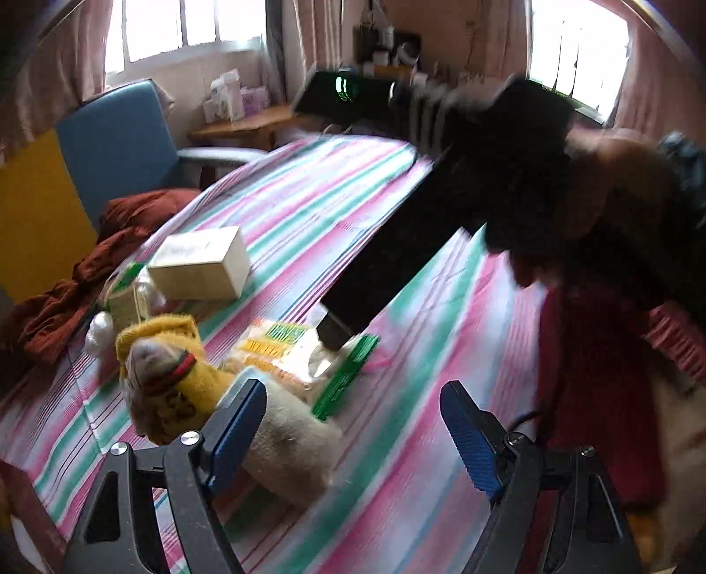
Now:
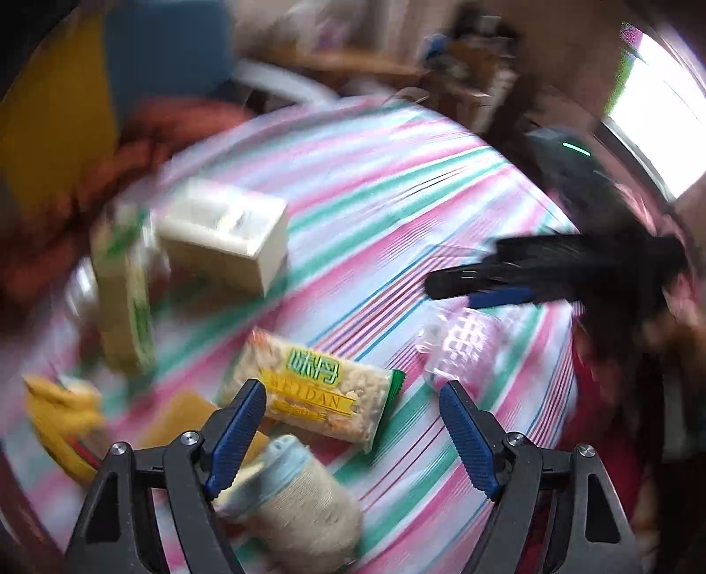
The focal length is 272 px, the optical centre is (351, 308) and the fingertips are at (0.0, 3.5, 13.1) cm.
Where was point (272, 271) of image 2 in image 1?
[241, 280]
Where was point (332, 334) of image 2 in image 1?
[296, 307]
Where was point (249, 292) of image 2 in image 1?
[226, 299]
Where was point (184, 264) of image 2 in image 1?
[174, 295]
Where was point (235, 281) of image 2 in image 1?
[214, 294]
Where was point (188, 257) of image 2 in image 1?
[176, 287]
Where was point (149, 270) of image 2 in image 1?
[149, 301]
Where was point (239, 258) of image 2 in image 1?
[210, 264]
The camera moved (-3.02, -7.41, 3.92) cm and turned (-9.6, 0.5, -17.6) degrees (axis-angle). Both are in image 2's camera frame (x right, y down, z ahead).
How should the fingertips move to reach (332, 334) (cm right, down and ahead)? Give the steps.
In image 1: (296, 307)
Lens distortion: small
Corrected for the turn = (296, 307) rotated by (9.6, -0.5, 17.6) degrees = (302, 244)
Shift in y = 244 - 334 = -90 px
Pixels from centre = 244 - 308 = -64 px
Depth = (focal length × move down - pixels from centre × move ahead) / shift = (272 × (-7.41) - (-64) × 3.92) / (-90) = (-2015.52 - (-250.88)) / (-90) = -1764.64 / (-90) = 19.6 cm
Right of the camera = (x - centre x) × depth / focal length = (332 - 351) × 19.6 / 272 = -1.4 cm
Down from the camera = (y - centre y) × depth / focal length = (334 - 308) × 19.6 / 272 = 1.9 cm
From the fingertips = (right, down, depth) - fingertips = (-1.4, 1.9, 19.6) - (0.0, 3.5, 13.1) = (-1.4, -1.6, 6.5) cm
Is that point where the fingertips would close? no
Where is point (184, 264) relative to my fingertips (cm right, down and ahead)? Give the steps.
In image 1: (174, 295)
Lens distortion: too large to triangulate
Depth by eye ≈ 18.3 cm
Right of the camera ≈ -13.2 cm
Down from the camera ≈ -3.5 cm
From the fingertips = (right, down, depth) - fingertips = (-13.2, -3.5, 18.3) - (0.0, 3.5, 13.1) = (-13.2, -7.0, 5.2) cm
Is that point where the fingertips would close? no
